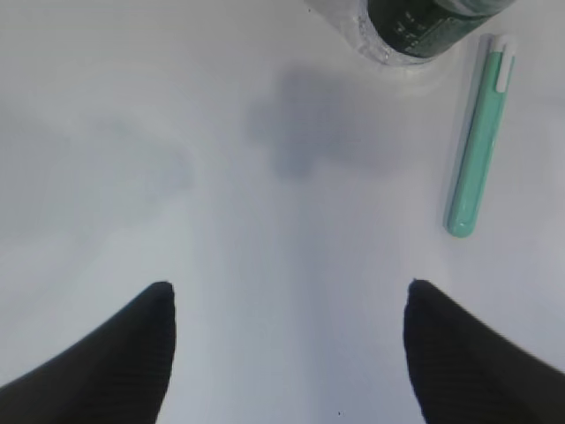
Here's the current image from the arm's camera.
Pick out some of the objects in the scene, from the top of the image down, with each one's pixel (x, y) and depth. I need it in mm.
1. dark green bottle: [420, 29], 211 mm
2. green pen: [492, 95], 268 mm

